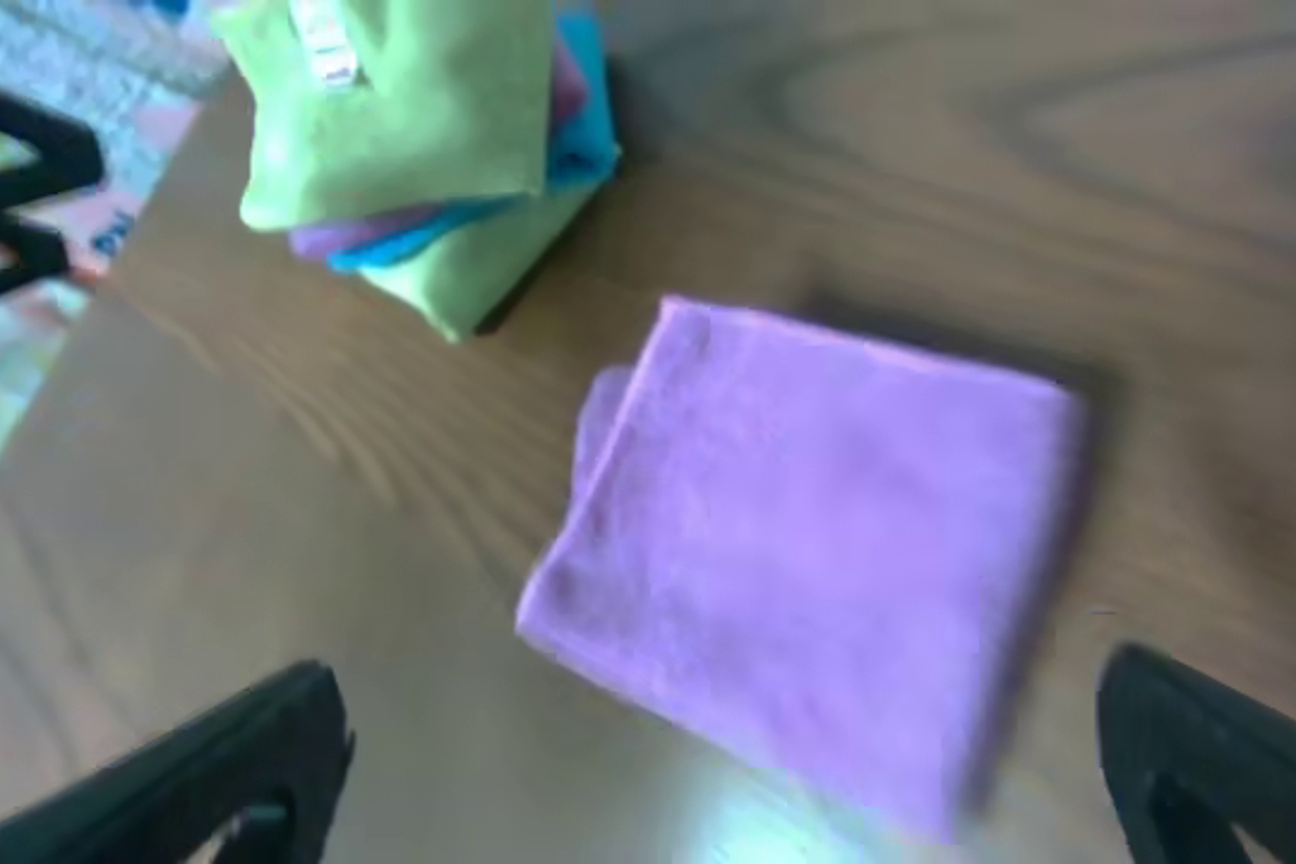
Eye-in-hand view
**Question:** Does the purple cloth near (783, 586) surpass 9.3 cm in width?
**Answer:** yes

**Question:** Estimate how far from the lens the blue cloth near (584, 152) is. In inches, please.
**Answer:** roughly 14.2 in

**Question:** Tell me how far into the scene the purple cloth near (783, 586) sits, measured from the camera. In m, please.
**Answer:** roughly 0.232 m

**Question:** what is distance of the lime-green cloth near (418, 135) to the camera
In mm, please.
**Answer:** roughly 331 mm

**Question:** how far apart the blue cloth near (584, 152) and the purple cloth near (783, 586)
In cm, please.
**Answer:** roughly 23.1 cm

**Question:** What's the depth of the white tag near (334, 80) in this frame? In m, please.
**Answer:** roughly 0.351 m

